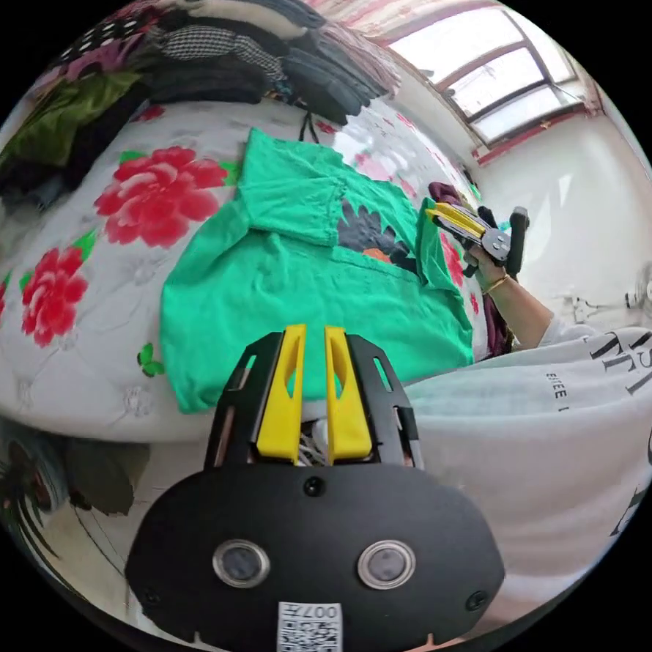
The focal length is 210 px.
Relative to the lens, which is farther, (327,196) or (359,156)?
(359,156)

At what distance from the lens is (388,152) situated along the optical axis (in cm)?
54.6

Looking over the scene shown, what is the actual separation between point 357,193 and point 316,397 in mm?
386

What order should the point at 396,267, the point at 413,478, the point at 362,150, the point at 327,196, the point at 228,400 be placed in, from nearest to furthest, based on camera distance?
the point at 413,478
the point at 228,400
the point at 327,196
the point at 396,267
the point at 362,150

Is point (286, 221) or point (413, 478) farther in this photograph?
point (286, 221)

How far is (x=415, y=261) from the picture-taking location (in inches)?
16.10

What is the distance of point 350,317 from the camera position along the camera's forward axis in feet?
0.91

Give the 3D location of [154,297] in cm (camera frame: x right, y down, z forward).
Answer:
(-17.7, -3.0, 16.6)

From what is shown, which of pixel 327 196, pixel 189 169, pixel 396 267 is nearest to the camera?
pixel 189 169

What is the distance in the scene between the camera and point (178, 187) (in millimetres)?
191

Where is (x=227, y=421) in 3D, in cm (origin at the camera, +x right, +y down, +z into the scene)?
(-3.6, 3.5, 6.5)

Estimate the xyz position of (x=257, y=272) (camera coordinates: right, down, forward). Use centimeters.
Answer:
(-7.8, -6.1, 22.2)

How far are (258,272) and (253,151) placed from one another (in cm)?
21.5

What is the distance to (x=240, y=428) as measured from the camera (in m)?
0.06

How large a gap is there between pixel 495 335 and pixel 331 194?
2.449ft

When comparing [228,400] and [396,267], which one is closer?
[228,400]

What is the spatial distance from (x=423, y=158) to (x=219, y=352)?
3.994 ft

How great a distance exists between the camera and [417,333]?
33.9 cm

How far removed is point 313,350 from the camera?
238 millimetres

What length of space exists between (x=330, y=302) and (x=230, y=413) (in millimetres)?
214

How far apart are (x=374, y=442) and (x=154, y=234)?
0.28 metres

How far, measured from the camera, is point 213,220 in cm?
16.5

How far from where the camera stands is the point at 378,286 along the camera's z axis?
329 millimetres
